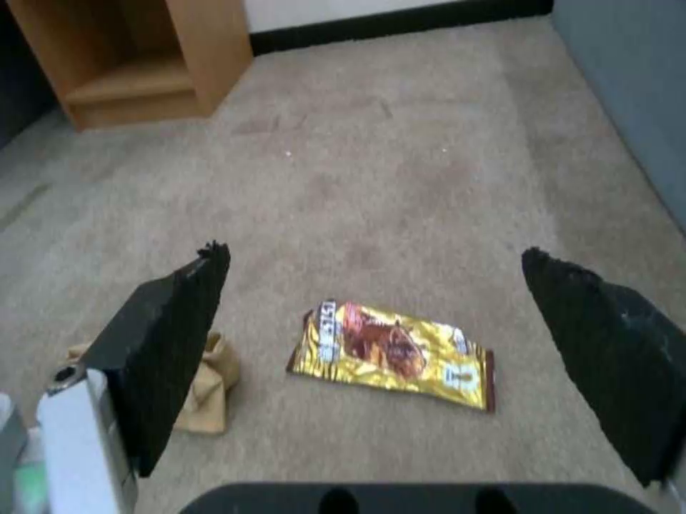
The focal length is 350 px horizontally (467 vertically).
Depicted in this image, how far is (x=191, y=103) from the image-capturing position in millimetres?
815

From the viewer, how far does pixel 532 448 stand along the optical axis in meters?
0.282

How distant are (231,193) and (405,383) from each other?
0.410 meters

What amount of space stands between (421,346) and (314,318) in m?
0.117

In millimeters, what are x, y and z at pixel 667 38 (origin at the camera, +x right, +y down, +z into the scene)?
(360, -186, 386)

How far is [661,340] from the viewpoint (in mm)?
74

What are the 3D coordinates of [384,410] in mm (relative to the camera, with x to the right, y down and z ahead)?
(37, 105, 322)

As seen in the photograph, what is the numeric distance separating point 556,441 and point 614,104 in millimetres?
441

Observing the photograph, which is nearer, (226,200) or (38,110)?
(226,200)

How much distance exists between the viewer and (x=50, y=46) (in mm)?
825

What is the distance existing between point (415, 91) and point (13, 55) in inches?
43.74

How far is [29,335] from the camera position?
0.462 metres

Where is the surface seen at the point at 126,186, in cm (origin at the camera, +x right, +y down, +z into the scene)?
(-42.8, -10.8, 67.6)

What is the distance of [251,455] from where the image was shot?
0.317m

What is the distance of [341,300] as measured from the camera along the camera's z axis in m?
0.391

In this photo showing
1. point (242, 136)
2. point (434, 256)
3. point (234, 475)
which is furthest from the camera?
point (242, 136)

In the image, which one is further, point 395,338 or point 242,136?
point 242,136

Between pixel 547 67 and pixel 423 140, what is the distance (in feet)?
1.032

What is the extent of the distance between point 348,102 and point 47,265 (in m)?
0.581

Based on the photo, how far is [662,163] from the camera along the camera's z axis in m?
0.409

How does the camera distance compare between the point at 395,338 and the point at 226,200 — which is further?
the point at 226,200

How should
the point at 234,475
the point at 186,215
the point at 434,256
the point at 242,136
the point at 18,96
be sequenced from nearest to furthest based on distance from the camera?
the point at 234,475
the point at 434,256
the point at 186,215
the point at 242,136
the point at 18,96

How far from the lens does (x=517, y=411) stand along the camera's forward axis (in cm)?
30.1
